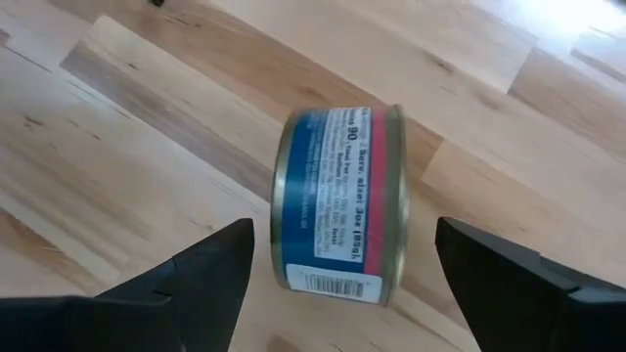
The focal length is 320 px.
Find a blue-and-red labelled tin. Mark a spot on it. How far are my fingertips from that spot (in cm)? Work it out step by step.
Where the fingertips would meet: pixel (350, 229), depth ≈ 10.9 cm
Blue-and-red labelled tin: pixel (339, 199), depth ≈ 10.3 cm
Ahead = object depth - fingertip depth = 10.3 - 10.9 = -0.6 cm
Right of the fingertips ≈ -0.4 cm
Down from the fingertips ≈ -1.1 cm
Distance = sqrt(ahead^2 + right^2 + down^2) = sqrt((-0.6)^2 + (-0.4)^2 + (-1.1)^2) = 1.3 cm
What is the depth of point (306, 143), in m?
0.112
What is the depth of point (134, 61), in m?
0.206
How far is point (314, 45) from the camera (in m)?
0.205
